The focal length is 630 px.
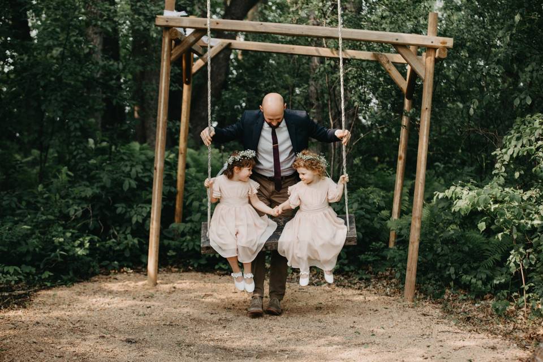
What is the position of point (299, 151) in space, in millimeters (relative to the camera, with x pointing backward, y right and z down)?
(-5910, 264, -281)

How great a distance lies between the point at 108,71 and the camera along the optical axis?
9.09 meters

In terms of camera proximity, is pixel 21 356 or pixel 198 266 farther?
pixel 198 266

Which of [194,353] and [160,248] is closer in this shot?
[194,353]

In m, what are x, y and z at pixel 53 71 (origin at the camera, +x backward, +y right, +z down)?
(-8.62, -3.01, -1.51)

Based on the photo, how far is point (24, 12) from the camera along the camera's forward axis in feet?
28.9

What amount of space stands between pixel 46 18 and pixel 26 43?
0.48m

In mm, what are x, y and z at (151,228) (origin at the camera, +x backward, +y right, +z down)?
(-6781, -1297, 518)

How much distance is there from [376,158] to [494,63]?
4.78 metres

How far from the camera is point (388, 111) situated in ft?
25.7

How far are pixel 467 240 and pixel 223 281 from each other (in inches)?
112

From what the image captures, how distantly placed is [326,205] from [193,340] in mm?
1676

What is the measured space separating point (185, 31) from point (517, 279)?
4.38 m

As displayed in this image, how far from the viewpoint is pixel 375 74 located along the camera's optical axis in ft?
26.1

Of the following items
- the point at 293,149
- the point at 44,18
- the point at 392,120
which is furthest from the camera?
the point at 44,18

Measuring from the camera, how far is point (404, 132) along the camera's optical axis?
7.57 m

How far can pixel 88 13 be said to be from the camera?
892 centimetres

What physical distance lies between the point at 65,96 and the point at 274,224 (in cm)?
431

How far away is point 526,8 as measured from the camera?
6.40m

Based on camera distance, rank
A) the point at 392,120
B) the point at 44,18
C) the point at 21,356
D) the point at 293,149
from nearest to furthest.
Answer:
the point at 21,356 → the point at 293,149 → the point at 392,120 → the point at 44,18

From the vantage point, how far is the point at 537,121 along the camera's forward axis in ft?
19.2

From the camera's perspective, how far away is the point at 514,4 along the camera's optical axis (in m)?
6.47
